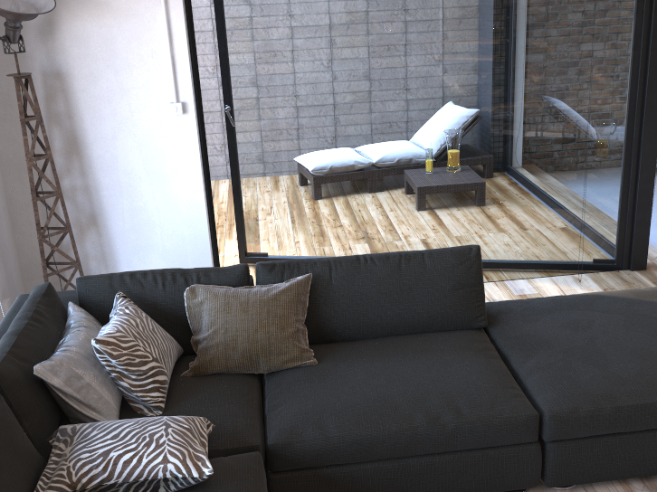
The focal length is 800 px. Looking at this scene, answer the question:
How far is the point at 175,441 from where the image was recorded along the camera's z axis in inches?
96.5

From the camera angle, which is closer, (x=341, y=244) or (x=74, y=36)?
(x=74, y=36)

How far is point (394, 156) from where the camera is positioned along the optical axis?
491cm

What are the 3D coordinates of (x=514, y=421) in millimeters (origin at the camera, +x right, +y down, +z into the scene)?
(645, 610, 2745)

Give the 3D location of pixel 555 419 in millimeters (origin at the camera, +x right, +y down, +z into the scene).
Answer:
(789, 603, 2748)

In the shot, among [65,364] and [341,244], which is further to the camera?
[341,244]

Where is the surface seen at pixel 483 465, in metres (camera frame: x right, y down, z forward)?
(0.54, 0.77, 2.78)

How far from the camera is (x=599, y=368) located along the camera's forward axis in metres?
2.96

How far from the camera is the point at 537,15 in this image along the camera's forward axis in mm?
4478

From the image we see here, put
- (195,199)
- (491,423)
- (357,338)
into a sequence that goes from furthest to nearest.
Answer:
(195,199) > (357,338) > (491,423)

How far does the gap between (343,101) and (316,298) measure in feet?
6.31

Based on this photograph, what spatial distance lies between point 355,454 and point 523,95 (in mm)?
2701

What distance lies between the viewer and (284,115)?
16.3ft

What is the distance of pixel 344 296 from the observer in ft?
10.8

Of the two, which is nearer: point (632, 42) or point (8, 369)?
point (8, 369)

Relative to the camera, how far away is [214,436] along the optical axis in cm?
271

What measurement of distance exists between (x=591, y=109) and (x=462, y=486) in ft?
8.66

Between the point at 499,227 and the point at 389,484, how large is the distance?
8.23 ft

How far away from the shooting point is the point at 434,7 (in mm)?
4573

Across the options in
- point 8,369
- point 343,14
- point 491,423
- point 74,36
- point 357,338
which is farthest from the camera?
point 343,14

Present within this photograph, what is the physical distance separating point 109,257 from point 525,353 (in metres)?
2.32

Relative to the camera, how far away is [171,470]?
7.78 feet

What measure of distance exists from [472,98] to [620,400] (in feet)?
7.81
